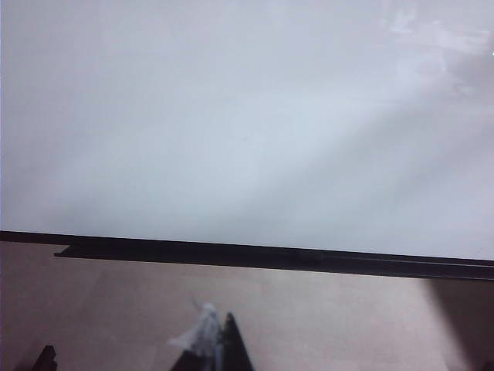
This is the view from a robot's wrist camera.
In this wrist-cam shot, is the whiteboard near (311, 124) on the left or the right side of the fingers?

Right

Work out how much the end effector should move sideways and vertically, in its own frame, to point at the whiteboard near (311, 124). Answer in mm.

68 mm right, 44 mm down

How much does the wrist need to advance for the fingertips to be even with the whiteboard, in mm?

~296 mm

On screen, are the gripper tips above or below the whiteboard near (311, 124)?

Below

